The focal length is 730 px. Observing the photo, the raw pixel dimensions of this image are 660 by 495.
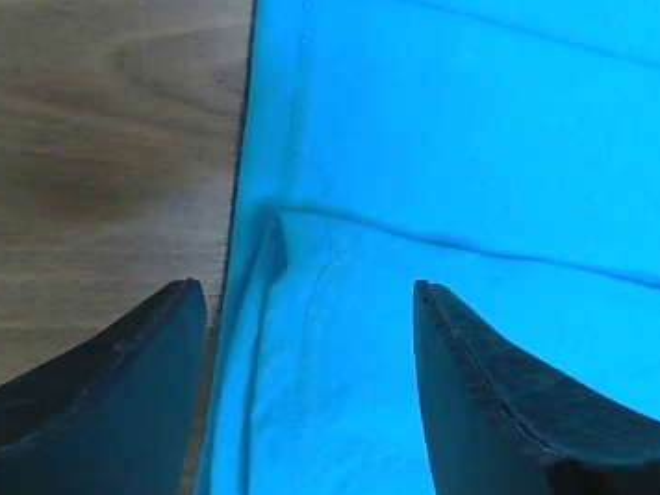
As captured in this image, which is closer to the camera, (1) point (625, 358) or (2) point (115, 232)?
(2) point (115, 232)

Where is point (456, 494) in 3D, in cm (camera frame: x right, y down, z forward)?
(1.7, 3.3, 9.8)

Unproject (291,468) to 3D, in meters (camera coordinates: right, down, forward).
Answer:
(-0.011, 0.066, 0.220)

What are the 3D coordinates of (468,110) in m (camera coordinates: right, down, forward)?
(0.038, -0.037, 0.196)

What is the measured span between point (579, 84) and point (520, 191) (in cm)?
3.5

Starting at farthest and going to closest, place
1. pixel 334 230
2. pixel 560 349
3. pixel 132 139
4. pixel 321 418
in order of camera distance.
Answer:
pixel 560 349 → pixel 321 418 → pixel 334 230 → pixel 132 139

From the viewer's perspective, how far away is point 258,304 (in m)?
0.19

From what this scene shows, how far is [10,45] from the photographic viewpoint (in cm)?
14.7

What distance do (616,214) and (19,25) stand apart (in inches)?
7.17

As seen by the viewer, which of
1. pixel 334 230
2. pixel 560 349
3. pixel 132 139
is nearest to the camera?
pixel 132 139

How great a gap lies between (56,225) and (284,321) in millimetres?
65

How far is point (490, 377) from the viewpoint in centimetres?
9.3

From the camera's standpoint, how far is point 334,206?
0.19 meters

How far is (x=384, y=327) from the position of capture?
0.699 feet

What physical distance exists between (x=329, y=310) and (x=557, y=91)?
90 mm

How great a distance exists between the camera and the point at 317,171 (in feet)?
0.61

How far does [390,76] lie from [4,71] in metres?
0.09

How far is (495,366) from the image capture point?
9.7 centimetres

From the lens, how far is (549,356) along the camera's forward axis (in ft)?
0.81

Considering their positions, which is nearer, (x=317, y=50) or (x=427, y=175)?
(x=317, y=50)

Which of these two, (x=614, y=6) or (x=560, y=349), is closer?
(x=614, y=6)

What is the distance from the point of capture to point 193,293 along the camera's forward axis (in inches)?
5.54
